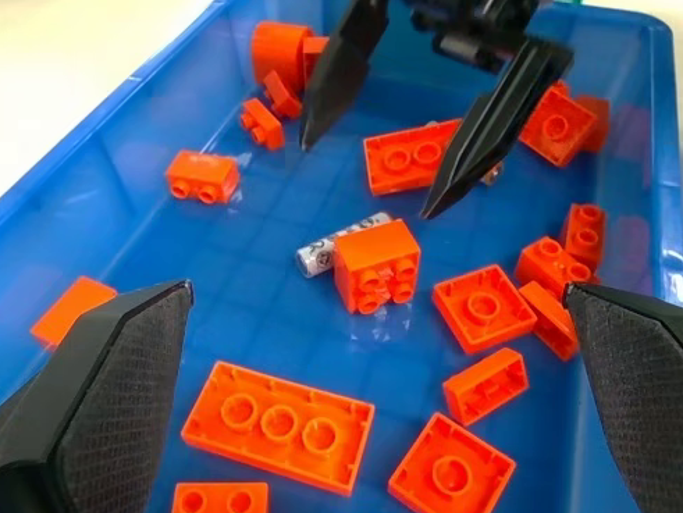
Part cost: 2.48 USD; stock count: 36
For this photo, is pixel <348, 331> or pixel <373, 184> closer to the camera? pixel <348, 331>
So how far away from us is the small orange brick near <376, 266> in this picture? ~20.5 centimetres
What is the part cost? The part cost is 2.48 USD.
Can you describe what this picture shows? Black gripper parts reach over a blue plastic tub holding scattered orange toy bricks and a small silvery cylinder that looks like a battery.
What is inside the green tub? The tub is blue; it holds orange toy bricks.
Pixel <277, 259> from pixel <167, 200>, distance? ~6.7 centimetres
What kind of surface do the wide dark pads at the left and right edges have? They have a fine, mesh-like texture.
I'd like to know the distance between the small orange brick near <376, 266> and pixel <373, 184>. ~6.7 centimetres
